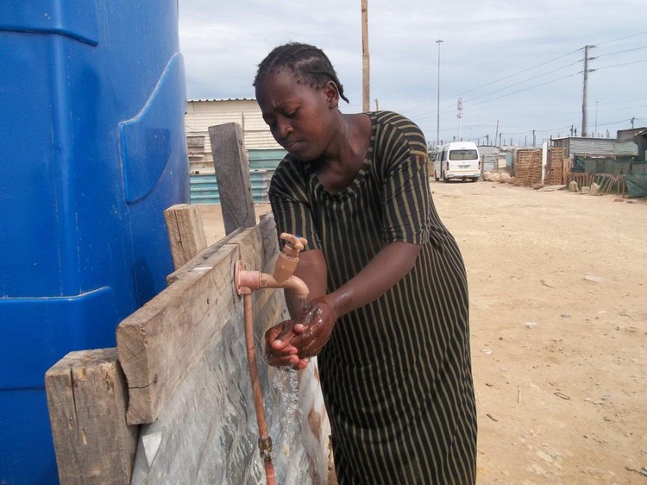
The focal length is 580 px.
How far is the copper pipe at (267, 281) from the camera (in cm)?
165.6
